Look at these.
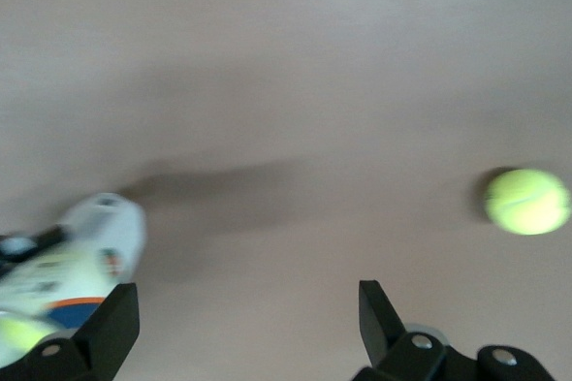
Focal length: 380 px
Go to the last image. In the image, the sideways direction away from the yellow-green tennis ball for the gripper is left.
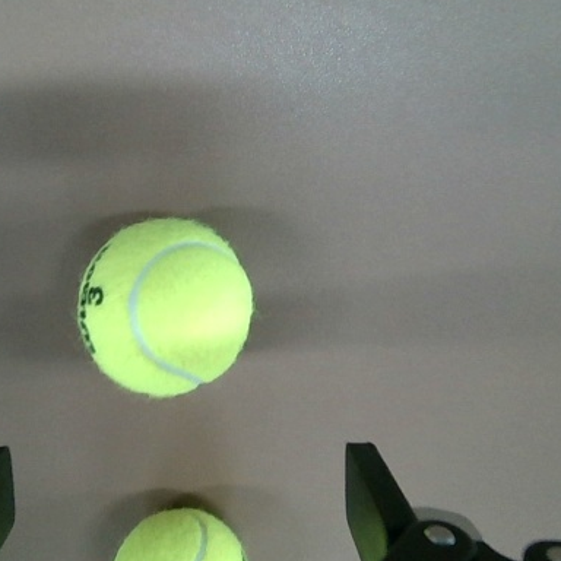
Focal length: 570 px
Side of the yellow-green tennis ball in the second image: left.
